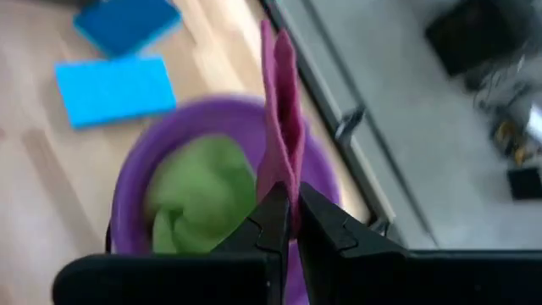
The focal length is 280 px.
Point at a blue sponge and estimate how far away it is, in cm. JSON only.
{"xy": [119, 89], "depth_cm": 28.7}
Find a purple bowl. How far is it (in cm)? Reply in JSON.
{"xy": [226, 114], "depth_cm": 22.4}
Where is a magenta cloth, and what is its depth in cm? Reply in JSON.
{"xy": [279, 169], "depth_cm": 10.4}
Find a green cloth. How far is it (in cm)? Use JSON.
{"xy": [201, 186], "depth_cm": 20.1}
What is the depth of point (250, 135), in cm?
23.9
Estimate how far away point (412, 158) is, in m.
1.838
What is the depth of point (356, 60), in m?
1.828
